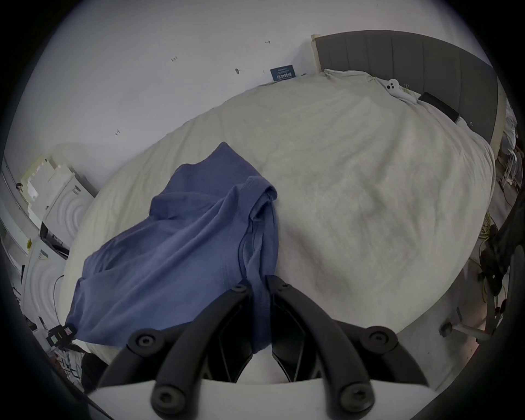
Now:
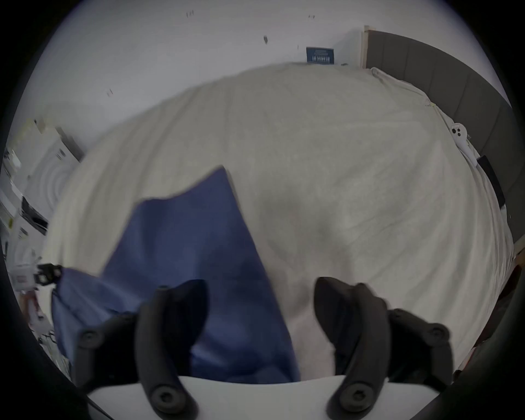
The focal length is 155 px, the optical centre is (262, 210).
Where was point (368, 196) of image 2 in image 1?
[304, 130]
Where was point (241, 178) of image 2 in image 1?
[239, 143]
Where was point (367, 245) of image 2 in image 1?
[304, 144]
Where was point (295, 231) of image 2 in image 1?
[267, 149]
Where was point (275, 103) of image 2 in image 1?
[252, 113]
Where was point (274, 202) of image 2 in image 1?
[256, 145]
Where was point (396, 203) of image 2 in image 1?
[322, 129]
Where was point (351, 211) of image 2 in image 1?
[294, 137]
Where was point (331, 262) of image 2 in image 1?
[286, 152]
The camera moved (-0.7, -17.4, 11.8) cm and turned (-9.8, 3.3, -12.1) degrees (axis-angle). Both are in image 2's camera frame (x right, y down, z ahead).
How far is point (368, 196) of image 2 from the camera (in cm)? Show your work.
Match in image 1: (304, 130)
Lens distortion: too large to triangulate
Depth ≈ 14.1 cm
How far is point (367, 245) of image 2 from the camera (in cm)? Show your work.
Match in image 1: (304, 144)
Lens distortion: too large to triangulate
Depth ≈ 11.8 cm
